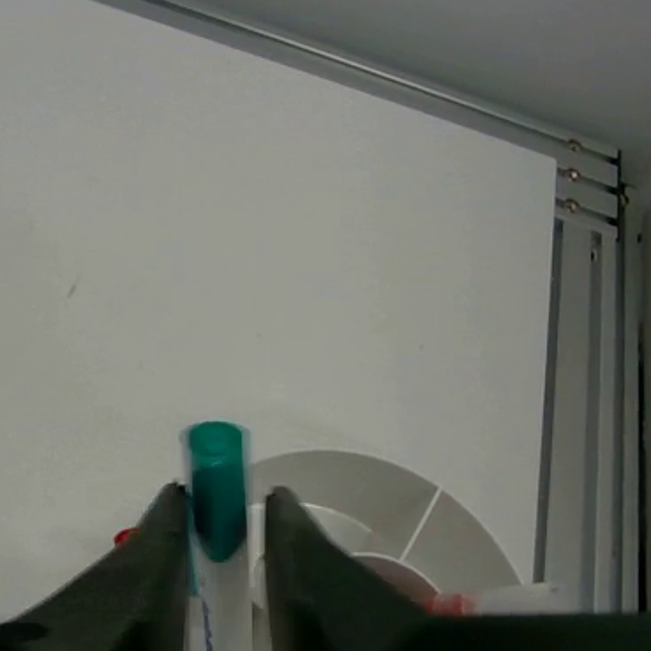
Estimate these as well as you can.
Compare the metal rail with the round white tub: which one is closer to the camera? the round white tub
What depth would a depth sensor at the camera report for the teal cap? 13.7 cm
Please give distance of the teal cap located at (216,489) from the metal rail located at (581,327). 37.4 cm
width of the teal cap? 1.1 cm
